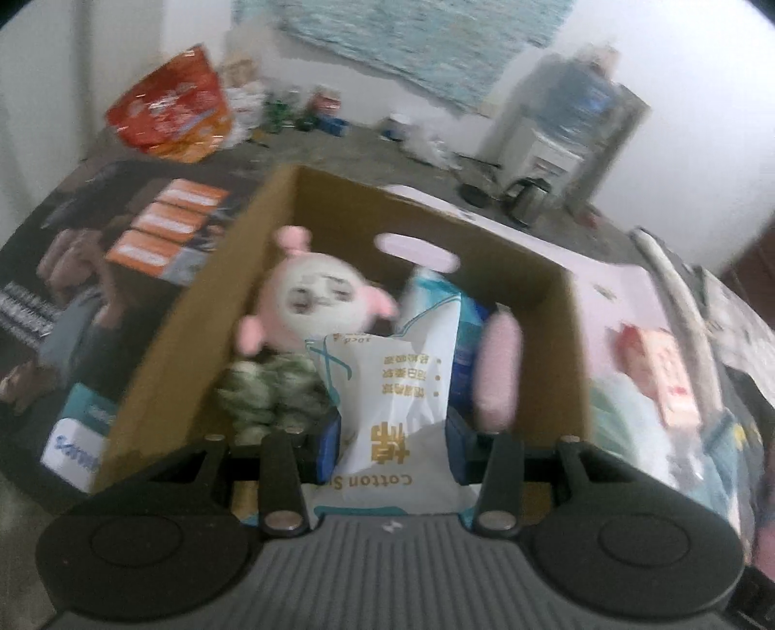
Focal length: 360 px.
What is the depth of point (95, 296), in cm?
32.6
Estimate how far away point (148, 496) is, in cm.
5.9
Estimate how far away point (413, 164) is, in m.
1.477
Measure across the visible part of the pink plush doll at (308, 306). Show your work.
Physical span ≈ 9.5 cm
Edges: (261, 287), (367, 329)
Span in the image = sqrt((367 - 261)^2 + (329 - 287)^2) = 114 px
